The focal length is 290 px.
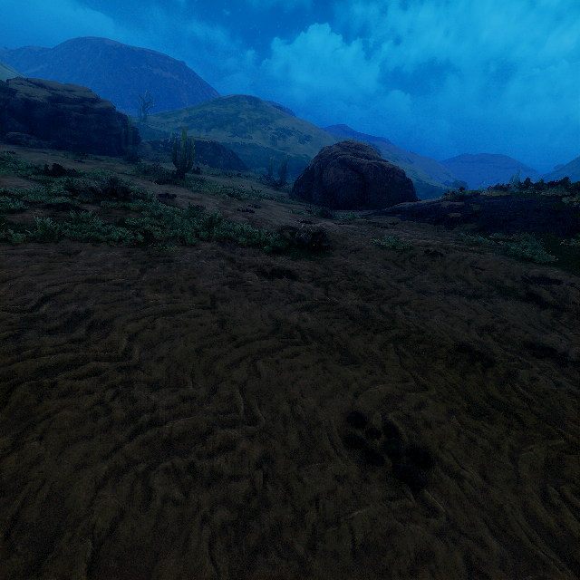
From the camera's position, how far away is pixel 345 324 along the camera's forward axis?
4.22 m

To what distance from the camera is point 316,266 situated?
6.53 m

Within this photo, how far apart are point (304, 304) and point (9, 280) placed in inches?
156

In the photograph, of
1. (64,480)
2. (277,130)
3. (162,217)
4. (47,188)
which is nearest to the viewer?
(64,480)

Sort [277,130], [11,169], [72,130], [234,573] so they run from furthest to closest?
[277,130] > [72,130] > [11,169] > [234,573]

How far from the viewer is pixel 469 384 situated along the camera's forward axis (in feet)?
11.1

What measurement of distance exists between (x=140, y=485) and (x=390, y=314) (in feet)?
13.3

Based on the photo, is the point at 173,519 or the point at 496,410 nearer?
the point at 173,519

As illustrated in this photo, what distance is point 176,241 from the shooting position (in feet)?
21.7

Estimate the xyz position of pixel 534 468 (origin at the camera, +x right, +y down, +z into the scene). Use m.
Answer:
(2.08, 1.53, 2.47)

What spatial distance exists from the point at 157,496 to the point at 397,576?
1454 mm

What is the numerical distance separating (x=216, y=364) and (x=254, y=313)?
125 cm

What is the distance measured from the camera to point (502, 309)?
5.66 meters

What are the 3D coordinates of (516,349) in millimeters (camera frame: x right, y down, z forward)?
(3445, 904, 4418)

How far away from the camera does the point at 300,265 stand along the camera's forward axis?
6.44 meters

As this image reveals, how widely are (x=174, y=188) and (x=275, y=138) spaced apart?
63.3 m

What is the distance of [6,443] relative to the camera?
74.7 inches

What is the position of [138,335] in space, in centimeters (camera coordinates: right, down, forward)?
(-168, 51, 320)

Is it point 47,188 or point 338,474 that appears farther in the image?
point 47,188

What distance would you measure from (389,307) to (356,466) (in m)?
3.28

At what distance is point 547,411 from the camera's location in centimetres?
322

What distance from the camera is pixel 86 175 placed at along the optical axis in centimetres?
1241

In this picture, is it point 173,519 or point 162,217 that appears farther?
point 162,217
